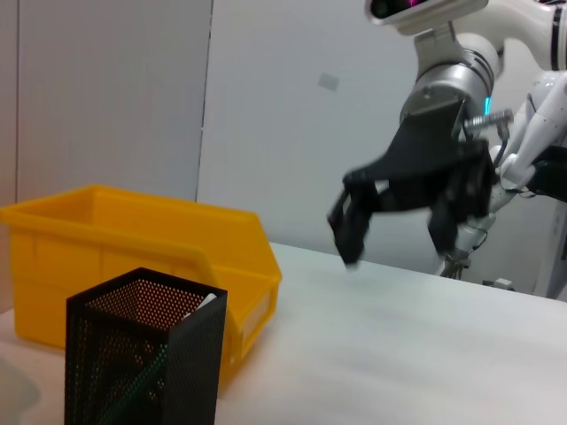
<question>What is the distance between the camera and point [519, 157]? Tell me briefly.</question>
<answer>The distance from the camera to point [519, 157] is 179 centimetres.</answer>
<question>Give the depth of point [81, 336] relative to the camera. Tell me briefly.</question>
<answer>Point [81, 336] lies at roughly 32 centimetres from the camera.</answer>
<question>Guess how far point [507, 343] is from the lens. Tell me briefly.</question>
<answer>Looking through the camera, point [507, 343] is about 60 centimetres away.</answer>
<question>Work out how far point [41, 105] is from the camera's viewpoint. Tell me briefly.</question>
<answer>Looking through the camera, point [41, 105] is about 53 centimetres away.</answer>
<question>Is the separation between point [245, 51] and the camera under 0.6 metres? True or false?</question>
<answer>false</answer>
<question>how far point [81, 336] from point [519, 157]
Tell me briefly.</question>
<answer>The segment joining point [81, 336] and point [519, 157] has a length of 175 centimetres.</answer>
